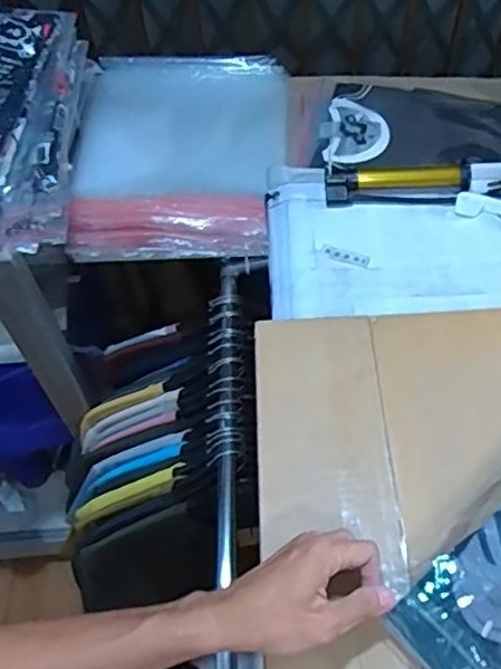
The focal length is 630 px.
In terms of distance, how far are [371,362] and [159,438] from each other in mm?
385

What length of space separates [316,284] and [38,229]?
308mm

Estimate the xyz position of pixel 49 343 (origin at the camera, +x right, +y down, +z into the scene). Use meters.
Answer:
(-0.254, 0.009, 0.871)

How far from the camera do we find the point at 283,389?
0.65 metres

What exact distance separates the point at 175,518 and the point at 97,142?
54.6 cm

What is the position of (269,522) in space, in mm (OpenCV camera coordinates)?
(22, 170, 590)

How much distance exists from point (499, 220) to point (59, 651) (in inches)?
25.75

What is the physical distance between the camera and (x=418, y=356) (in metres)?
0.66

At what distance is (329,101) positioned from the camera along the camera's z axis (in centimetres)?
104.5

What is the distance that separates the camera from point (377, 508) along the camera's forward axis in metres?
0.58

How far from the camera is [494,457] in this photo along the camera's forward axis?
58.3 cm

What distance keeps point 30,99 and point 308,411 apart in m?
0.50

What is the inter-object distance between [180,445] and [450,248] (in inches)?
17.95

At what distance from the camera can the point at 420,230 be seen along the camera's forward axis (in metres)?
0.77

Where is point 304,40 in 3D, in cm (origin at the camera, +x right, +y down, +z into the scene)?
(16.8, -87.2, 182.4)

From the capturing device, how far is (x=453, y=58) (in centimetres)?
182.5

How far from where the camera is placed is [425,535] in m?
0.56

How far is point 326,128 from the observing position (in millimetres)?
1011
